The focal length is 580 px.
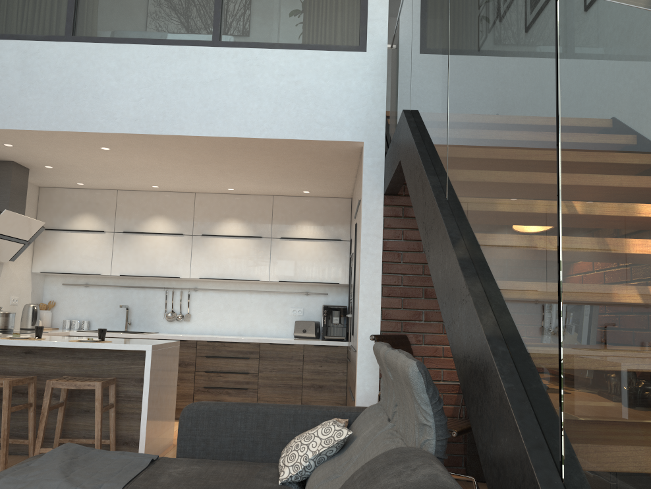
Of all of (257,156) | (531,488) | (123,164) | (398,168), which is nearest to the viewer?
(531,488)

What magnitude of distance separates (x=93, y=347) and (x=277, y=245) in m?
2.56

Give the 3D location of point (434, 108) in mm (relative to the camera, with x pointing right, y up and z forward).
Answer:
(468, 583, 2510)

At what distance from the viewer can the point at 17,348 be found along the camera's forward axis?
440 centimetres

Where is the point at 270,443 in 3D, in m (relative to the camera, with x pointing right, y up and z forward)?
(-0.27, -0.97, 2.83)

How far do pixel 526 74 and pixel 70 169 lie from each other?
515 cm

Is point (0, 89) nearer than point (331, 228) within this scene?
Yes

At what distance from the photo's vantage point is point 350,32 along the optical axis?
14.8 ft

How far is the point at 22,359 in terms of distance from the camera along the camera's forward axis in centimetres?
439

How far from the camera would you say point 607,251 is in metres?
0.90

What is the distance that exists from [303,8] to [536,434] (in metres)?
4.09

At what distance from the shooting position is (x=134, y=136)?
4452 millimetres

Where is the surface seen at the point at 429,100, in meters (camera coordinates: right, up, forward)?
(0.47, 0.65, 2.66)

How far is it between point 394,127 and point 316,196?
2.34 metres

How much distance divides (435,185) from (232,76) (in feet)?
8.62

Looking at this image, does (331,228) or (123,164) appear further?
(331,228)

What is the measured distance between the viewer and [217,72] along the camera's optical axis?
4426 mm

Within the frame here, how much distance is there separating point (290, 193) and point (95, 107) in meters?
2.36

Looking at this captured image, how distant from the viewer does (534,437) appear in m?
1.13

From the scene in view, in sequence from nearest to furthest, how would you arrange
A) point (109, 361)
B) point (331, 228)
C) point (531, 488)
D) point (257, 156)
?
point (531, 488) → point (109, 361) → point (257, 156) → point (331, 228)

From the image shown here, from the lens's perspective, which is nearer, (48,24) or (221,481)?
(221,481)

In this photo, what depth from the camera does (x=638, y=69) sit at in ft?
2.72

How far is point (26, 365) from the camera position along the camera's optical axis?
438 cm
